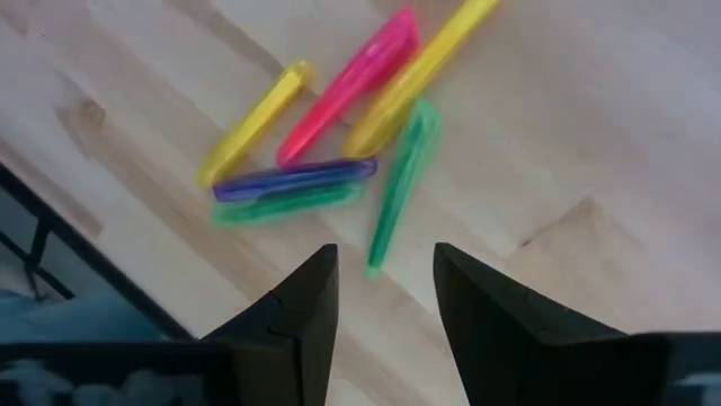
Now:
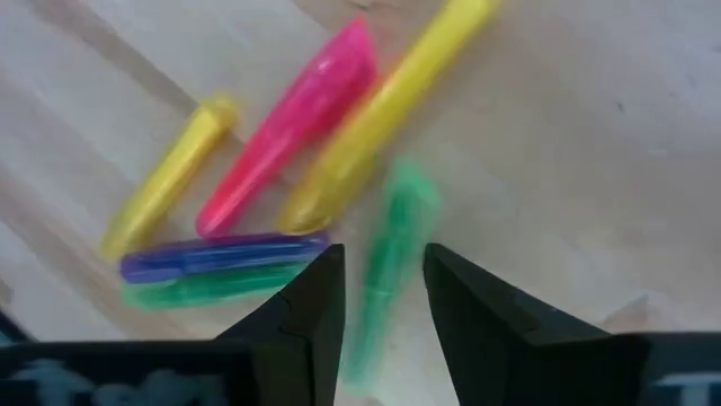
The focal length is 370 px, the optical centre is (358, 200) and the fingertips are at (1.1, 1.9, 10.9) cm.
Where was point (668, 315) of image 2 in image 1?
[607, 209]
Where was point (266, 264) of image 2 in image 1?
[330, 182]
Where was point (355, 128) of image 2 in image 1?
[403, 80]
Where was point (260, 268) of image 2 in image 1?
[324, 187]
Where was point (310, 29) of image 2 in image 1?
[372, 15]
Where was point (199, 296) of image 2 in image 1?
[274, 211]
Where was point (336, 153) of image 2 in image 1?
[389, 98]
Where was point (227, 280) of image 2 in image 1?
[297, 197]
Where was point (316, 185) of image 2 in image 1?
[372, 122]
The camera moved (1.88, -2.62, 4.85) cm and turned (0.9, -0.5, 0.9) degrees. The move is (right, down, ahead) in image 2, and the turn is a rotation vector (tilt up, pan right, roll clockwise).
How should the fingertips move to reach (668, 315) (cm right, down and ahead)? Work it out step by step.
In image 1: (607, 209)
Lens distortion: small
Without the rotation = (607, 209) rotated by (-0.9, 0.5, -0.9) degrees = (612, 211)
Shift in y = 211 - 315 = -104 px
Pixels from centre = 211 - 200 = 11 px
Depth = (focal length * move down - pixels from centre * move ahead) / shift = (370 * (-2.62) - 11 * 4.85) / (-104) = (-969.4 - 53.35) / (-104) = -1022.75 / (-104) = 9.8 cm
Right of the camera = (x - centre x) * depth / focal length = (668 - 358) * 9.8 / 370 = 8.2 cm
Down from the camera = (y - centre y) * depth / focal length = (315 - 200) * 9.8 / 370 = 3.0 cm
Offset = (right, down, depth) - fingertips = (8.2, 3.0, 9.8) - (1.1, 1.9, 10.9) = (7.1, 1.1, -1.1) cm
Between the fingers? no
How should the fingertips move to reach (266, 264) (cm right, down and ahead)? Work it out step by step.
In image 1: (330, 182)
Lens distortion: small
Without the rotation = (330, 182) rotated by (-0.9, 0.5, -0.9) degrees = (333, 188)
Shift in y = 188 - 264 = -76 px
Pixels from centre = 188 - 200 = -12 px
Depth = (focal length * move down - pixels from centre * move ahead) / shift = (370 * (-2.62) - (-12) * 4.85) / (-76) = (-969.4 - (-58.2)) / (-76) = -911.2 / (-76) = 12.0 cm
Right of the camera = (x - centre x) * depth / focal length = (266 - 358) * 12.0 / 370 = -3.0 cm
Down from the camera = (y - centre y) * depth / focal length = (264 - 200) * 12.0 / 370 = 2.1 cm
Offset = (right, down, depth) - fingertips = (-3.0, 2.1, 12.0) - (1.1, 1.9, 10.9) = (-4.1, 0.2, 1.1) cm
Between the fingers? maybe
